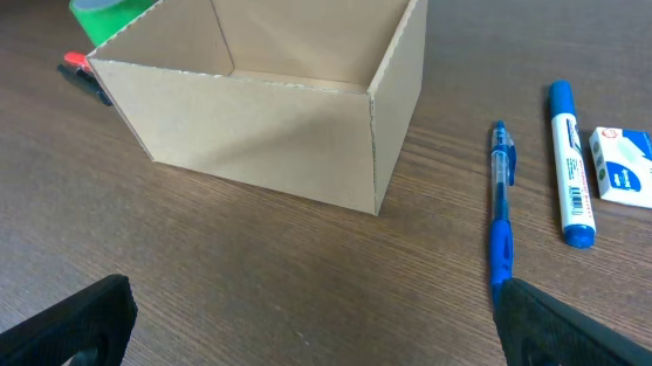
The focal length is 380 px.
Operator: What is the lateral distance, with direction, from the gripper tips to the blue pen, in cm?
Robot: right: 12.9
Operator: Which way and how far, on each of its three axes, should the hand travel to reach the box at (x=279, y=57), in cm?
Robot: left: 3.7, up: 0.6 and forward: 28.9
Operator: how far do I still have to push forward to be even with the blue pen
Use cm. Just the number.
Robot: 17.3
